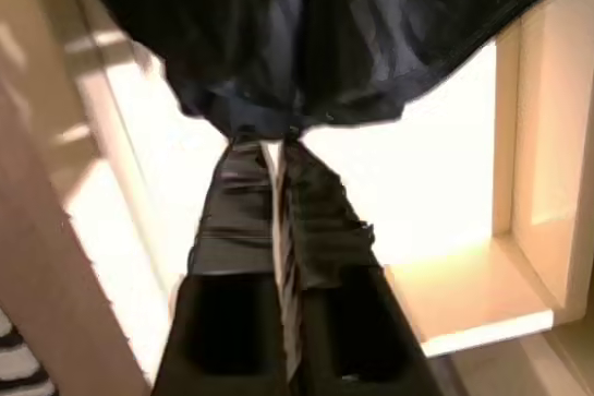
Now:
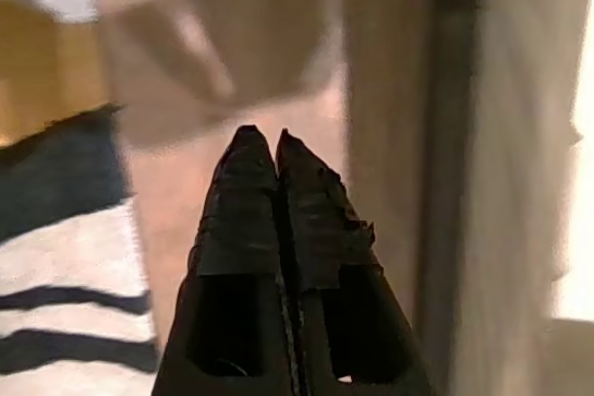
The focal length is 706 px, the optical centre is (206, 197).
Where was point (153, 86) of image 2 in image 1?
out of view
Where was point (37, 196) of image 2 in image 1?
out of view
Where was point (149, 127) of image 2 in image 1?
out of view
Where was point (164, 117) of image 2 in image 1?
out of view
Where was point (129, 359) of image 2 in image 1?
out of view
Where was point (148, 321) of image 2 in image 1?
out of view
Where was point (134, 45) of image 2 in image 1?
out of view
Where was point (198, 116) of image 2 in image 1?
out of view
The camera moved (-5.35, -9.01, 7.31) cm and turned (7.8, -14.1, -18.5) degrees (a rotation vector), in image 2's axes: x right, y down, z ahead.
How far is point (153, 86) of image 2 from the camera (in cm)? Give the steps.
In image 1: out of view, so can't triangulate
Estimated depth: about 55.5 cm
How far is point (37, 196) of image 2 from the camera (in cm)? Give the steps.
In image 1: out of view, so can't triangulate
Estimated depth: about 63.0 cm
